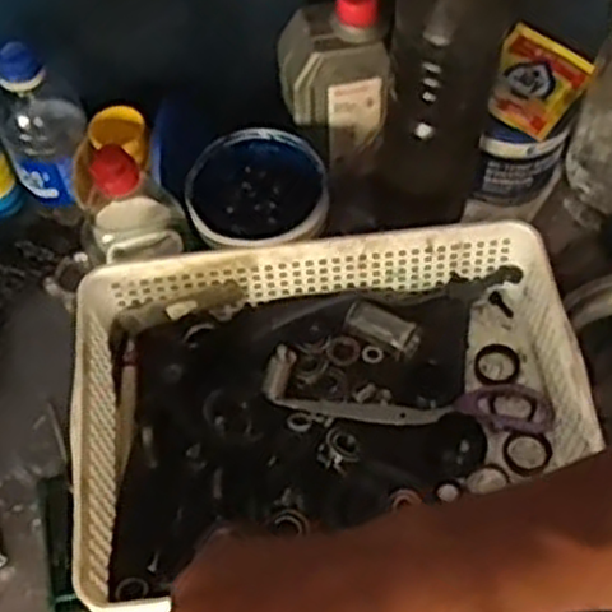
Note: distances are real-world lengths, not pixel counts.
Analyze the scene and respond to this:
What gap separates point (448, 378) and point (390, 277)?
91 millimetres

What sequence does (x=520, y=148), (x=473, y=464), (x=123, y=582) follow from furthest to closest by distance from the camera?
(x=520, y=148), (x=473, y=464), (x=123, y=582)

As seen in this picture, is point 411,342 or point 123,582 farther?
point 411,342

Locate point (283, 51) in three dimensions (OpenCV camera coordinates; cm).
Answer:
(-1.6, -19.1, 73.2)

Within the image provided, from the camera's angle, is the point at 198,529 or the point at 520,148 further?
the point at 520,148

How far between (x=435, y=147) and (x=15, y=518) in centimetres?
38.9

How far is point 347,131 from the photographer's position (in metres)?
0.773

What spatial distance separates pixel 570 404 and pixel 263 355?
0.765 ft

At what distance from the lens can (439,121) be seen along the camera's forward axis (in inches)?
25.95

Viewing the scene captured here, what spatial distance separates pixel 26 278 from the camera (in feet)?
2.535

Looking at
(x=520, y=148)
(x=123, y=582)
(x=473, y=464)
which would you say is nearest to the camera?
(x=123, y=582)

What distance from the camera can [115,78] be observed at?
2.480ft

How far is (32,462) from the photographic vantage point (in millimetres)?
706

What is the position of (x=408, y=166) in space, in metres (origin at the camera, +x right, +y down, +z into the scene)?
(0.077, -0.104, 0.715)

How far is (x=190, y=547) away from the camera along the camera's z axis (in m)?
0.633

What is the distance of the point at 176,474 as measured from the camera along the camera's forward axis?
655mm

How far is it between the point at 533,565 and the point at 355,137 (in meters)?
0.477

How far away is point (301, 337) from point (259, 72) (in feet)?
0.733

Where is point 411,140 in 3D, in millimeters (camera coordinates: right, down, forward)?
(76, -119, 690)

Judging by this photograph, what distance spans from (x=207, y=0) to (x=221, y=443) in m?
0.330

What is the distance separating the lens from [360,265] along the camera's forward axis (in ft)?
2.345

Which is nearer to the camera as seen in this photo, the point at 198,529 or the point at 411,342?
the point at 198,529

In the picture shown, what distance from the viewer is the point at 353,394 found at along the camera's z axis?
70.4 cm
